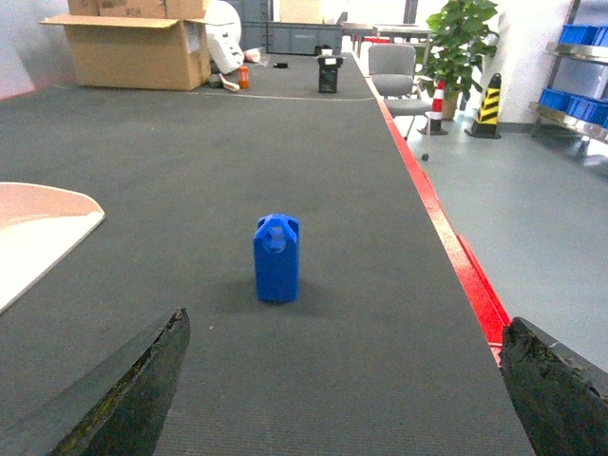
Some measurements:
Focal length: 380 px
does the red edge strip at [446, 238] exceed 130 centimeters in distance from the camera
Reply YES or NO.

NO.

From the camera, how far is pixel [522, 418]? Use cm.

Around 8.8 centimeters.

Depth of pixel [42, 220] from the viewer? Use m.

Around 0.559 meters.

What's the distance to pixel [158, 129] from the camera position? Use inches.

Around 40.3 inches.

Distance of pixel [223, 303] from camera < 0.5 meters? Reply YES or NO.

YES.

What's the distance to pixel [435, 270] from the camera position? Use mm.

Around 492 millimeters.

